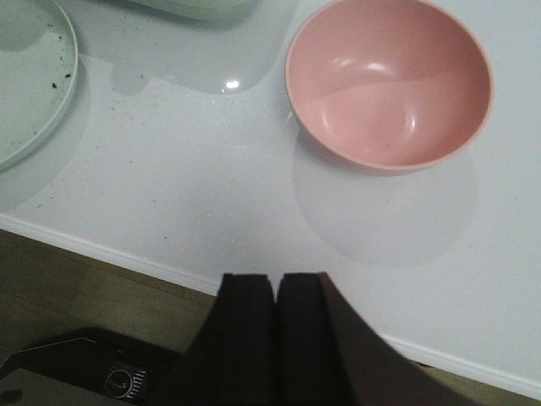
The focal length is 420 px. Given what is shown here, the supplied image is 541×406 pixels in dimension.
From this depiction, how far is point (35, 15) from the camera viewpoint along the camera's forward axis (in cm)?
35.1

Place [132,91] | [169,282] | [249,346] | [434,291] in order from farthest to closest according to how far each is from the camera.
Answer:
[132,91], [169,282], [434,291], [249,346]

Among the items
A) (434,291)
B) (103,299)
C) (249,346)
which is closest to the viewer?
(249,346)

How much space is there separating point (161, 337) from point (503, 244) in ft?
2.822

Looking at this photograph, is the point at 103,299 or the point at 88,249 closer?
the point at 88,249

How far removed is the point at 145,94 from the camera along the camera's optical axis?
0.332 metres

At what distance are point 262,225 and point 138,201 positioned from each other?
0.301 ft

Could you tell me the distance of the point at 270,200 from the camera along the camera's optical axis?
0.304 m

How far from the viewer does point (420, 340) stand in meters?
0.272

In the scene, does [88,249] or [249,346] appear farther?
[88,249]

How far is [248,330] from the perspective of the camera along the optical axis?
3.33 inches

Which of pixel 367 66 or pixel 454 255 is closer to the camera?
pixel 454 255

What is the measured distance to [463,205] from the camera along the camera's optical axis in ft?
0.990

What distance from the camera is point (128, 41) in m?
0.348

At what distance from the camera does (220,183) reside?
0.308 meters

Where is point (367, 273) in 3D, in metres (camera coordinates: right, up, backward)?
(0.068, -0.055, -0.286)

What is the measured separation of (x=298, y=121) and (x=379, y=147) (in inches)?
3.11

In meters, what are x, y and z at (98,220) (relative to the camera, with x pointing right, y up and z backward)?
(-0.120, -0.019, -0.298)

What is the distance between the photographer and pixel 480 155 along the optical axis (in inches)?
12.40

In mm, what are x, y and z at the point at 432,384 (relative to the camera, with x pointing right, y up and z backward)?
(27, -31, -68)

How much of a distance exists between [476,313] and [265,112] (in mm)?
206

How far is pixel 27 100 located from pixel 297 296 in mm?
313

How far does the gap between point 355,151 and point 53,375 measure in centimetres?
82.4
